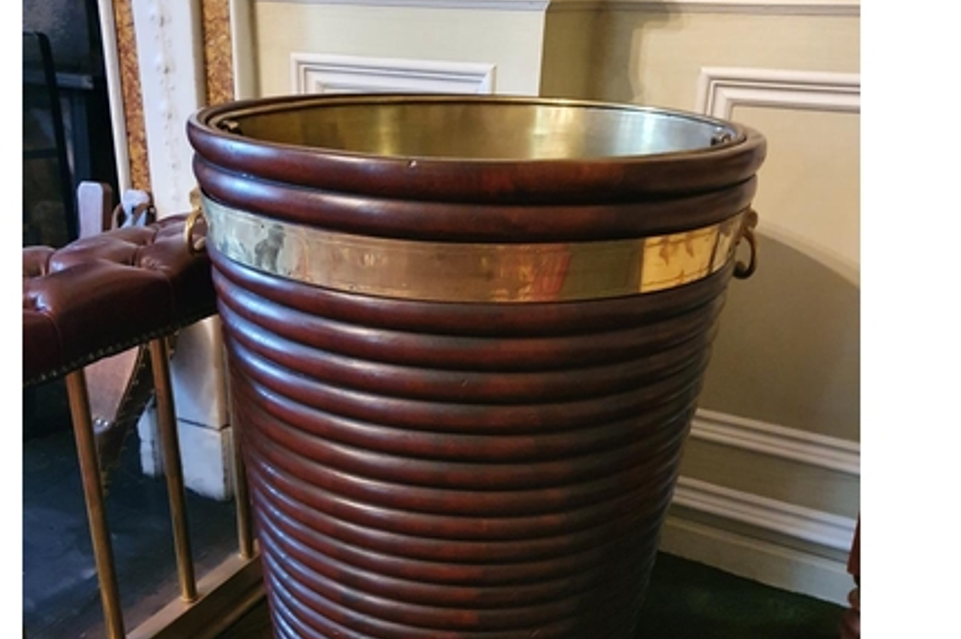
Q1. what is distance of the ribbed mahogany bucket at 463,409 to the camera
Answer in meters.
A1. 1.103m

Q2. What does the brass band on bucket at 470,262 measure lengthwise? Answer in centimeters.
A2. 43.7cm

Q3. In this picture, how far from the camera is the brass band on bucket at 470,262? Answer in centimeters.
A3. 105.4cm

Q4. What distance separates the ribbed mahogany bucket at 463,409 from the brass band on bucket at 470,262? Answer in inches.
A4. 5.3in

